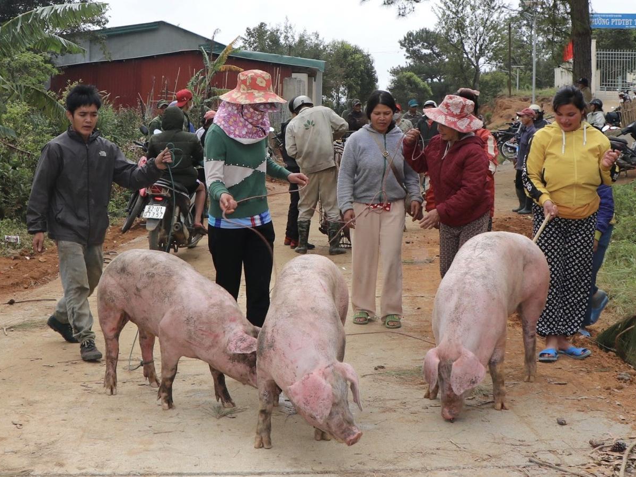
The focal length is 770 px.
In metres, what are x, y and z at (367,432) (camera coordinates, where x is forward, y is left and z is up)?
(4.38, -0.28, -1.10)

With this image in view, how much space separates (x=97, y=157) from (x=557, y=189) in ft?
11.4

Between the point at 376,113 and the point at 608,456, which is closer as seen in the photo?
the point at 608,456

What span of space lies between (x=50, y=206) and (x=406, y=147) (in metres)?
2.89

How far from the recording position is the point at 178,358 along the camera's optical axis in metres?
4.66

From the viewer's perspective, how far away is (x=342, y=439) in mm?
3768

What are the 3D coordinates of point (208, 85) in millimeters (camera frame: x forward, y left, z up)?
(18860, 2652, 3722)

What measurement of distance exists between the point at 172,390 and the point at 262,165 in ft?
5.62

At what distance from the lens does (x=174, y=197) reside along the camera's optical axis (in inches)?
373

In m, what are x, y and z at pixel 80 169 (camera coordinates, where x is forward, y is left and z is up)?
(5.88, 1.79, 0.52)

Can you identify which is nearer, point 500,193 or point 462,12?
point 500,193

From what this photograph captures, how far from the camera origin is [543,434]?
14.3 ft

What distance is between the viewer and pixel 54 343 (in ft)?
21.4

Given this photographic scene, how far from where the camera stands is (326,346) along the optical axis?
401cm

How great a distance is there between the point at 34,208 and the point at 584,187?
404 cm

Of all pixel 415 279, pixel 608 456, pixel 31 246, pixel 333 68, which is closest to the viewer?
pixel 608 456

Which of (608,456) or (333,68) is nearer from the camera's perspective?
(608,456)

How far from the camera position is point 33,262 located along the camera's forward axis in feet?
34.3

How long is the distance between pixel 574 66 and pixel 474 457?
14292 millimetres

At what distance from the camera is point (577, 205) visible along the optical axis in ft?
18.6

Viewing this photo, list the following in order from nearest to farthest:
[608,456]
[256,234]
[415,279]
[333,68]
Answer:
[608,456]
[256,234]
[415,279]
[333,68]

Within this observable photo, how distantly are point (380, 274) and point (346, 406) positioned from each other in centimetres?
565

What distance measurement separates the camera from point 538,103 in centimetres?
3595
